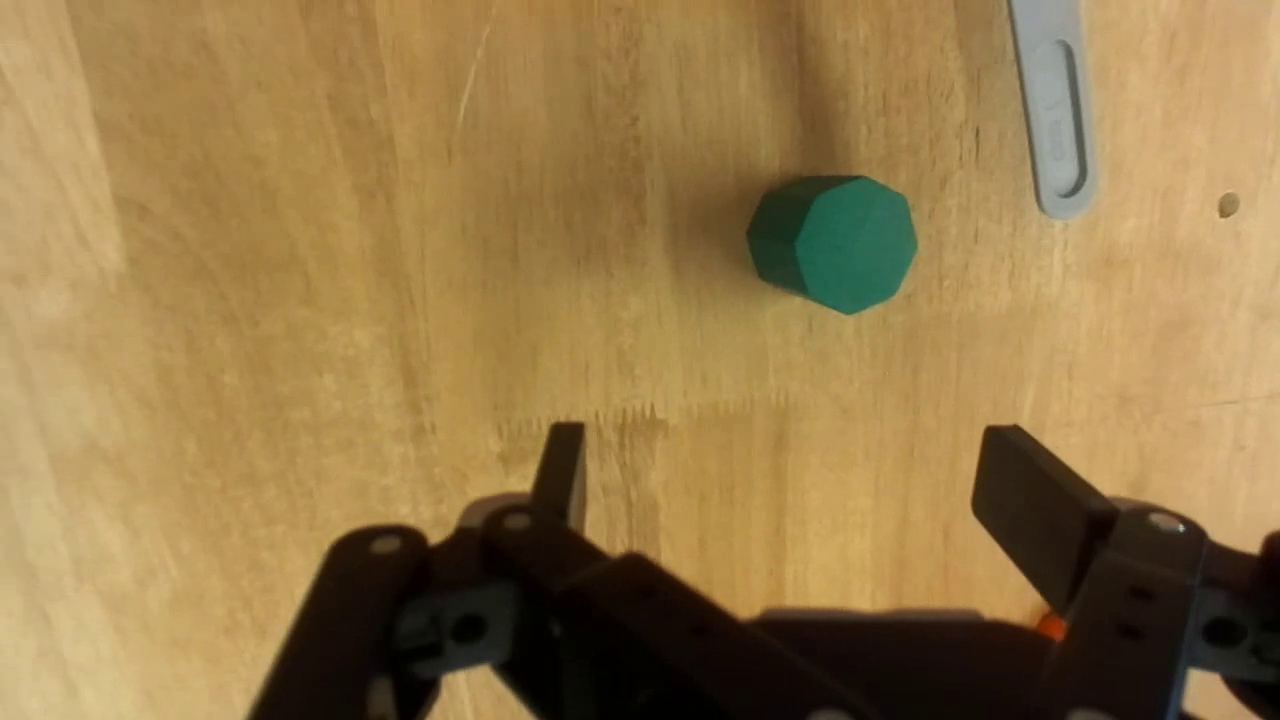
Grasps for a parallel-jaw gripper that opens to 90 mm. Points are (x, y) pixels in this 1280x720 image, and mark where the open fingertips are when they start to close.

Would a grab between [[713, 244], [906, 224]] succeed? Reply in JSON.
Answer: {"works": true}

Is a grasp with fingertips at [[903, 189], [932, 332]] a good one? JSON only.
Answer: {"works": false, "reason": "slips"}

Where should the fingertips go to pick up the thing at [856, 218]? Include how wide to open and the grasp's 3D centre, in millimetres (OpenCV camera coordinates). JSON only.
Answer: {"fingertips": [[794, 331], [831, 147]], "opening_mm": 60, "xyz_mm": [55, -40, 238]}

